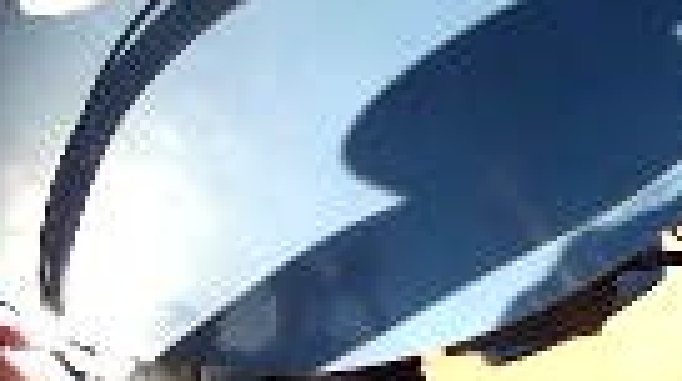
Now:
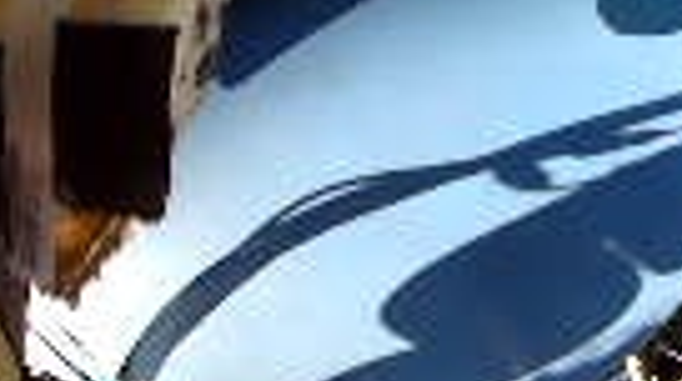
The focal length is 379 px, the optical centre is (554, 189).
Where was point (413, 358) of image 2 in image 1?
[408, 221]
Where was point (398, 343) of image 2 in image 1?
[384, 197]
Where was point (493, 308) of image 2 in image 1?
[524, 134]
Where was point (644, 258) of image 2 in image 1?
out of view
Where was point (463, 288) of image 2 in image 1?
[476, 103]
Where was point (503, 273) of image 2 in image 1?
[539, 78]
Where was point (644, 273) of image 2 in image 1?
out of view
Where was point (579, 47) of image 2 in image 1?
out of view
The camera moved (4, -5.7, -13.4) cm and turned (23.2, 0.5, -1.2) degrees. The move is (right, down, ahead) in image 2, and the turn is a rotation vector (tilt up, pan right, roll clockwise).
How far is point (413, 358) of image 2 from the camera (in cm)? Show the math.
Same point in image 1: (408, 221)
Lens distortion: too large to triangulate
Depth by eye ~ 34.8 cm
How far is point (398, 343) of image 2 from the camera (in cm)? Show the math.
Same point in image 1: (384, 197)
Lens distortion: too large to triangulate
Depth by eye ~ 34.1 cm
